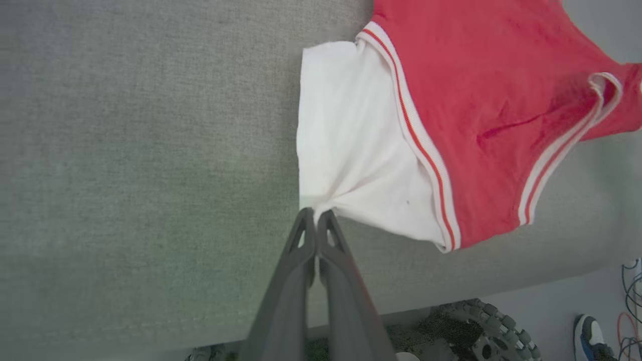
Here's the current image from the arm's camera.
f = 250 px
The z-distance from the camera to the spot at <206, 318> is 14.2 centimetres.
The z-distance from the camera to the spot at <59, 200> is 11.8 centimetres.
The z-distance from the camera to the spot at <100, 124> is 12.5 centimetres.
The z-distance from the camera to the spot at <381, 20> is 17.5 centimetres.
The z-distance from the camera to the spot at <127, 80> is 13.0 centimetres.
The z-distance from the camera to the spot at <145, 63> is 13.4 centimetres.
